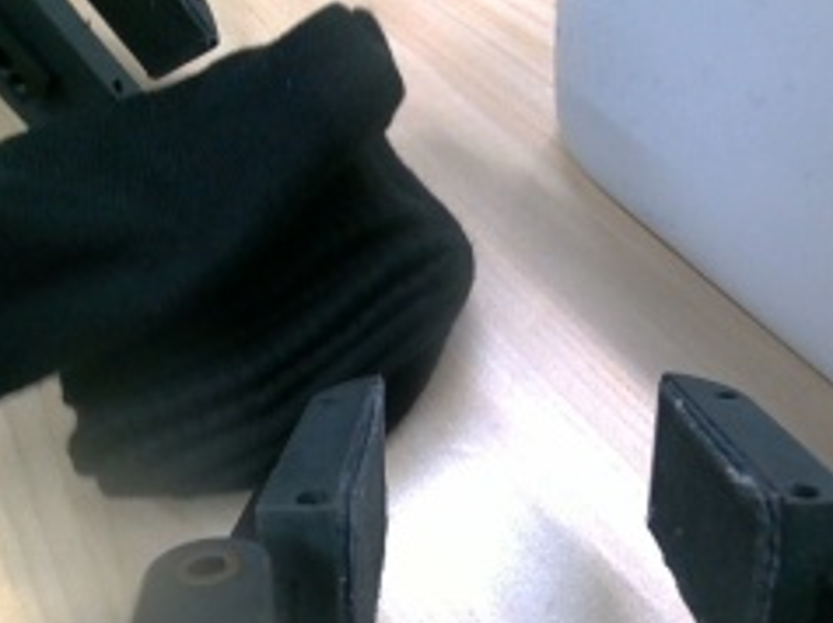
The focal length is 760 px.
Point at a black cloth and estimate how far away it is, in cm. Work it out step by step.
Position in the image: (194, 250)
Edge pixels: (88, 112), (205, 489)
Apparent span = √((205 - 88)² + (489 - 112)²) = 395 px
Real span ≈ 6.5 cm
Distance = focal length × real span / apparent span = 760 × 6.5 / 395 = 12.5 cm
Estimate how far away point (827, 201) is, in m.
0.120
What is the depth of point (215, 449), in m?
0.133
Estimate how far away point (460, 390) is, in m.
0.151
